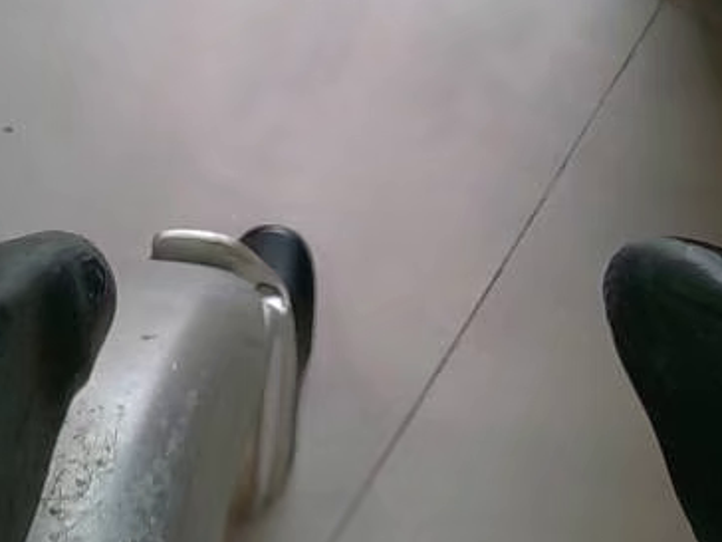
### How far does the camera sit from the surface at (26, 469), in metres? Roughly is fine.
about 0.08 m

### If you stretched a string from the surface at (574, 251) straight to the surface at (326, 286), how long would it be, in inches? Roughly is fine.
about 8 in

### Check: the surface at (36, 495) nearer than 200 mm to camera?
yes

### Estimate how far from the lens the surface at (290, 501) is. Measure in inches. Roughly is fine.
about 26 in

